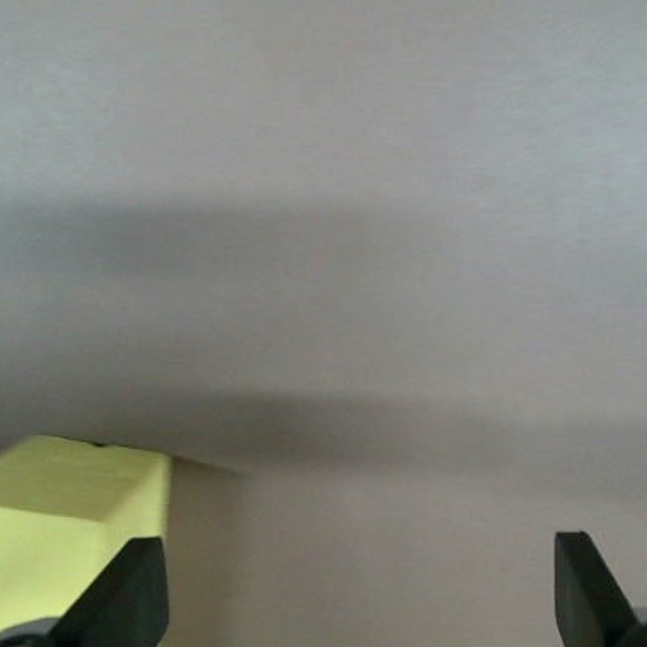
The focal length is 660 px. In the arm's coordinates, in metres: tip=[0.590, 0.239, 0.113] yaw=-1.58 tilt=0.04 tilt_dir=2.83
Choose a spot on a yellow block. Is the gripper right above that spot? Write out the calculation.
Yellow block: pixel (31, 524)
Where the gripper would land: (379, 400)
Error right in the picture ≈ -0.114 m
Error up in the picture ≈ -0.020 m
Picture right, in the arm's axes = (cos(yaw), sin(yaw)) = (cos(-1.58), sin(-1.58)) = (-0.009, -1.000)
Picture up, in the arm's axes = (-sin(yaw), cos(yaw)) = (1.000, -0.009)
Move = error right * picture right + error up * picture up = -0.114 * (-0.009, -1.000) + (-0.020) * (1.000, -0.009) = (-0.019, 0.114) m
Goal = tip + move = (0.590, 0.239) + (-0.019, 0.114) = (0.571, 0.353) m
Length of the move = sqrt((-0.019)^2 + 0.114^2) = 0.116 m
Lined up (within 0.02 m)? 0.116 >= 0.02, so no
